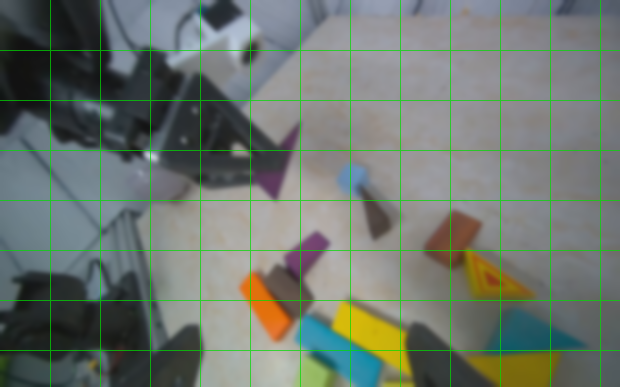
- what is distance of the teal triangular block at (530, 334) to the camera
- 161 millimeters
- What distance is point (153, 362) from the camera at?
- 68 millimeters
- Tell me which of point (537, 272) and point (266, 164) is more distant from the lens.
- Point (537, 272)
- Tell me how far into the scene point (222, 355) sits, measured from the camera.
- 281 millimeters
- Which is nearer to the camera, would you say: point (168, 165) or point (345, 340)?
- Point (168, 165)
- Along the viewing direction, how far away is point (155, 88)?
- 126 millimeters
